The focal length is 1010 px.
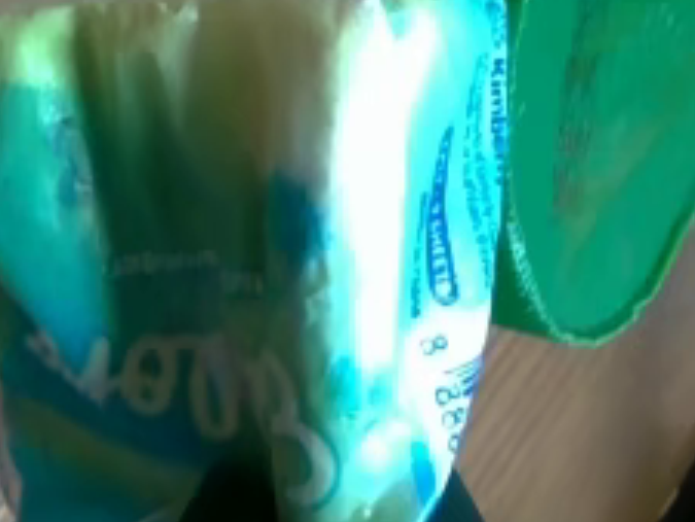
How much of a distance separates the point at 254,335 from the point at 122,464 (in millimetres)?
24

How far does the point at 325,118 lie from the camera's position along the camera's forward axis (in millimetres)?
71

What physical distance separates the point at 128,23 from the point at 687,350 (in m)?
0.403

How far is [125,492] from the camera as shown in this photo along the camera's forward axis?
0.099 m

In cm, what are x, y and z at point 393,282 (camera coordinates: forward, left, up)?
(7.7, -0.3, -0.1)

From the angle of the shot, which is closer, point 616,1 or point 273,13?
point 273,13

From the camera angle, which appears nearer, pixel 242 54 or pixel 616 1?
pixel 242 54

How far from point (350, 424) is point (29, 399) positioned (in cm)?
3.8

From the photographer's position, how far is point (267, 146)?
0.245 feet

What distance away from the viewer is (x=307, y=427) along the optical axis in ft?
0.257

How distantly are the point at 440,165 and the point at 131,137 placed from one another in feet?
0.085

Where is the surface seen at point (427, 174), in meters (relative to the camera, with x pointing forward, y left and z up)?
(0.077, -0.006, 0.007)

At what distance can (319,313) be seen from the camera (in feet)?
0.248

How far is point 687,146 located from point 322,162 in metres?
0.075

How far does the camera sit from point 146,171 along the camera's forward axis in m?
0.083

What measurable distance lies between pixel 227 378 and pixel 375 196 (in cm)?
2.4

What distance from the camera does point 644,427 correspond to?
416mm

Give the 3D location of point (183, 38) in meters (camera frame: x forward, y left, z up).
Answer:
(0.077, 0.013, 0.018)

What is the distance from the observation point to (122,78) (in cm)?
8.1

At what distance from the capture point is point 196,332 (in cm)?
8.8
